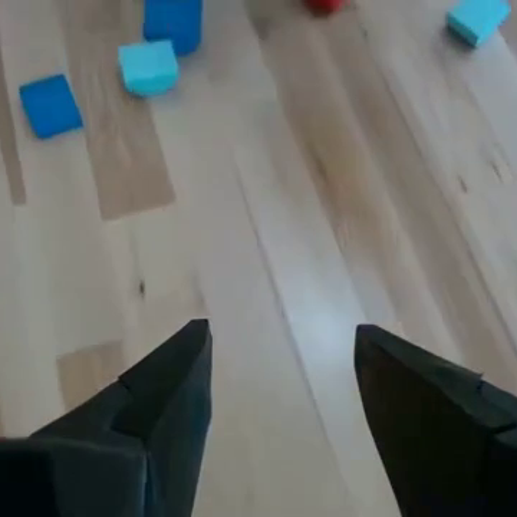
Prompt: My fingers vs the small bright-blue block at 49,102: how far apart, left to right in cm? No need to be exact. Say it as you would aloud.
Response: left by thirteen centimetres

Prompt: What offset, measured in the gripper's frame, separates the fingertips from the blue block at 164,26 in cm? No need to be exact. Say it as you would aloud.
Response: left by six centimetres / up by nine centimetres / forward by twenty-five centimetres

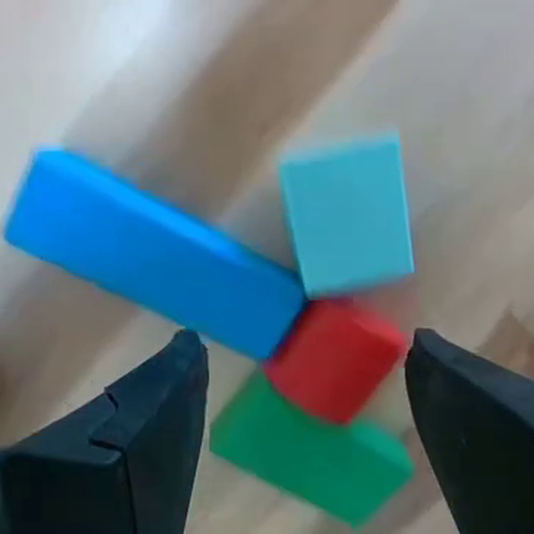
Prompt: My fingers vs the red cube: how far apart, left to right in cm? No need to be exact. Say it as you would aloud.
Response: right by one centimetre

Prompt: What offset, measured in the gripper's frame, separates the fingertips from the blue block at 86,223 in cm? No need to be exact. Say it as you would aloud.
Response: left by five centimetres / up by three centimetres / forward by two centimetres

